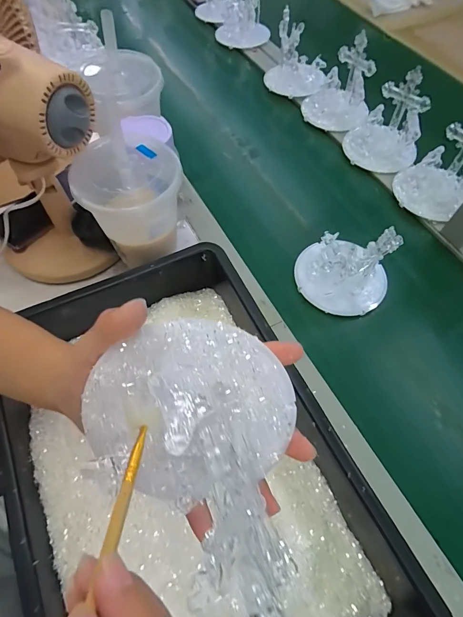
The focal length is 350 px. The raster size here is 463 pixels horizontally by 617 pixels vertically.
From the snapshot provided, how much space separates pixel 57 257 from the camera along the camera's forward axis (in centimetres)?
48.5

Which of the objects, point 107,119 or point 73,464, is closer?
point 73,464

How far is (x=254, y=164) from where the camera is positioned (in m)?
0.643

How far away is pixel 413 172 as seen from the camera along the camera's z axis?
592mm

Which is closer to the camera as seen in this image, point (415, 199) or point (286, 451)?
point (286, 451)

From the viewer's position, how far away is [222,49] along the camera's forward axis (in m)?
0.860

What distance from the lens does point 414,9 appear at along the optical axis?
0.921 meters

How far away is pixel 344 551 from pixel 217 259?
1.059 feet

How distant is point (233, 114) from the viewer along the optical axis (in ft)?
3.153

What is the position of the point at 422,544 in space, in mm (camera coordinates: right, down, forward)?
(193, 238, 350)

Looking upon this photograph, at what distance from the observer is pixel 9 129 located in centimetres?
31.7

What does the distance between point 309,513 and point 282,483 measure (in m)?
0.037

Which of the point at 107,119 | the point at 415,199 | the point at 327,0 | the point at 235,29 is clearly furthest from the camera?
the point at 327,0

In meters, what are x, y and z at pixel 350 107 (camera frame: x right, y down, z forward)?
(0.229, -0.386, 0.665)

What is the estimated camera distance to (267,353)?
0.205 m

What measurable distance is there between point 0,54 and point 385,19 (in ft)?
3.249

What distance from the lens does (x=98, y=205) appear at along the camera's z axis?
13.59 inches

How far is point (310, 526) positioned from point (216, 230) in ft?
1.387

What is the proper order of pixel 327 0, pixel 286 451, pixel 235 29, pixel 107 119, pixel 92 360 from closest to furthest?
1. pixel 92 360
2. pixel 286 451
3. pixel 107 119
4. pixel 235 29
5. pixel 327 0

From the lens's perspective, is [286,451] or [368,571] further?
[368,571]

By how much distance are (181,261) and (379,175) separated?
42.2cm

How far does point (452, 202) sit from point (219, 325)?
1.755 ft

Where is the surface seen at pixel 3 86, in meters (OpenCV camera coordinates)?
(-0.197, -0.192, 0.298)
